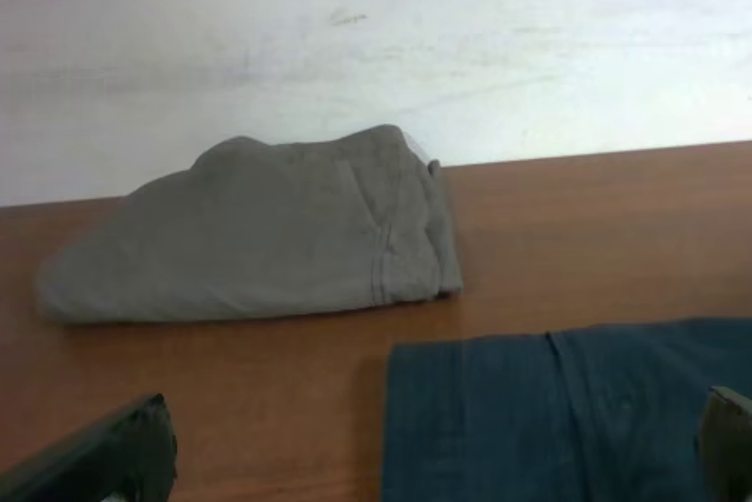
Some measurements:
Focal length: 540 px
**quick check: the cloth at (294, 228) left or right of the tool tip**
left

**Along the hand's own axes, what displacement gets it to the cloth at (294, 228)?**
left: 12.2 cm, down: 13.0 cm, forward: 34.3 cm

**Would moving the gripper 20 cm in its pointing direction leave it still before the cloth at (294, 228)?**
yes

